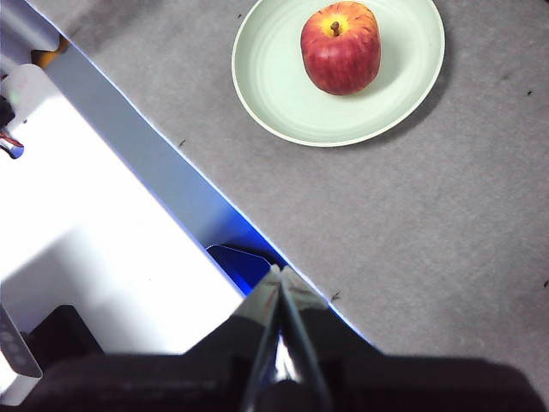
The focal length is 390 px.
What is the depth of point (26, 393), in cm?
32.4
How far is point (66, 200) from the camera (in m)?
0.42
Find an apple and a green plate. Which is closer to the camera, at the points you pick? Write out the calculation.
Apple: at (340, 48), depth ≈ 31.3 cm
Green plate: at (284, 93), depth ≈ 39.3 cm
Depths: 31.3 < 39.3
Answer: apple
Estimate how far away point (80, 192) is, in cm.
41.1
